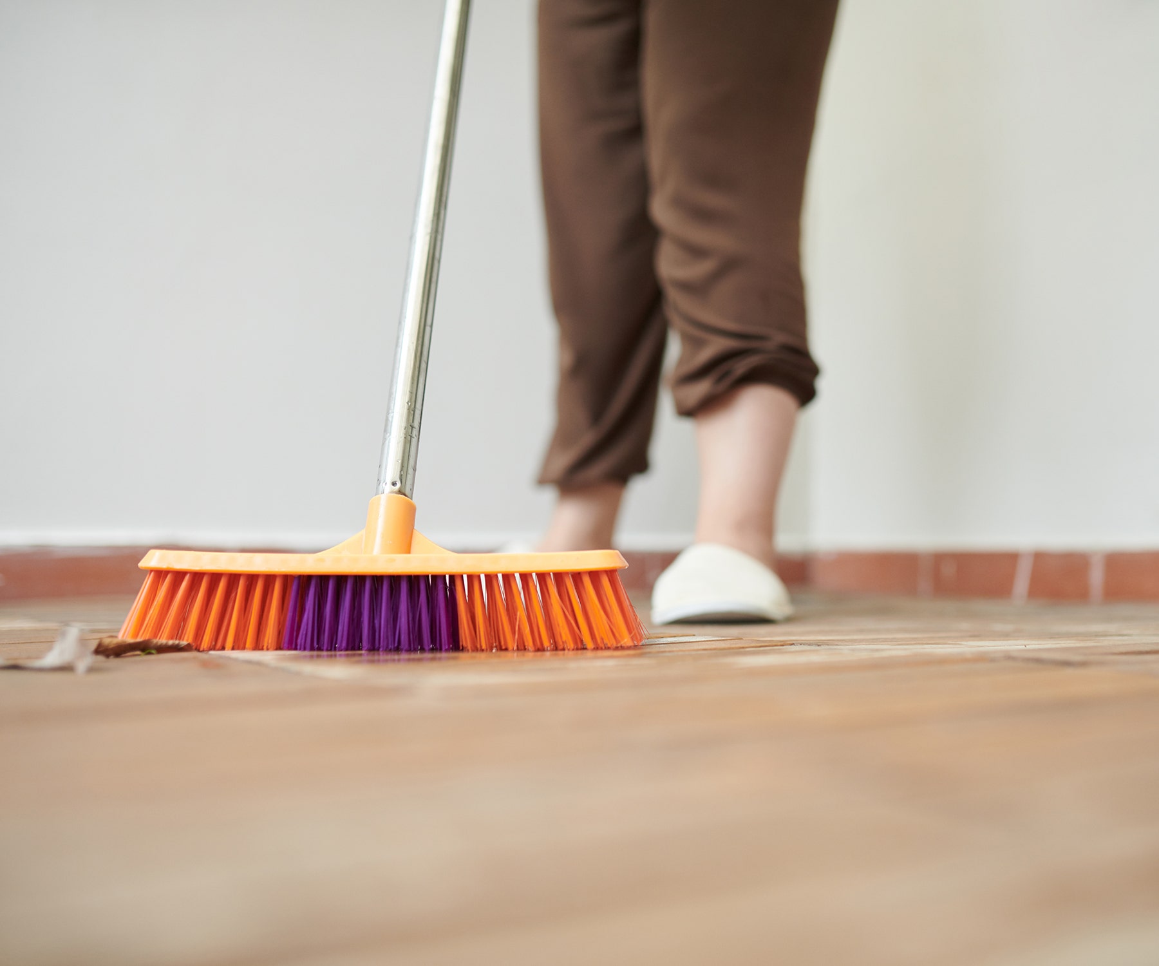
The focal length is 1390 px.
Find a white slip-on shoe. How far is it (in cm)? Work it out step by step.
Position in the image: (718, 588)
Endpoints: (654, 587), (788, 592)
Size in pixels = √((788 − 654)² + (592 − 587)²) = 134 px
True size ≈ 11.0 cm
Depth = focal length × true size ÷ size in pixels = 1390 × 11.0 ÷ 134 = 114.1 cm
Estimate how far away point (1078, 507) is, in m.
1.613
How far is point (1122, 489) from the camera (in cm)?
156.0
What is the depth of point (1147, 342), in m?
1.523
